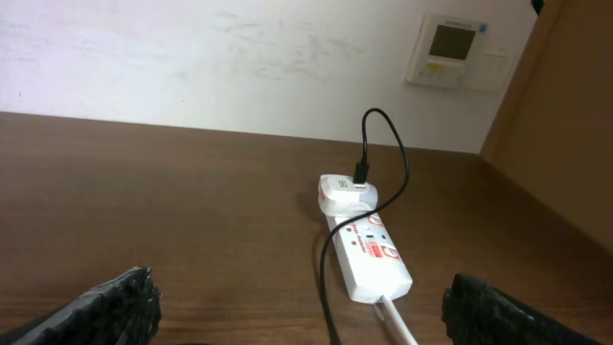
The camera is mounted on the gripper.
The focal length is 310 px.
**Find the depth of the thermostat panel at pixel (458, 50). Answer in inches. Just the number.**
23.7

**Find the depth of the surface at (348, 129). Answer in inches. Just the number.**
25.8

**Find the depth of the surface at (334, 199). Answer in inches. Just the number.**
14.5

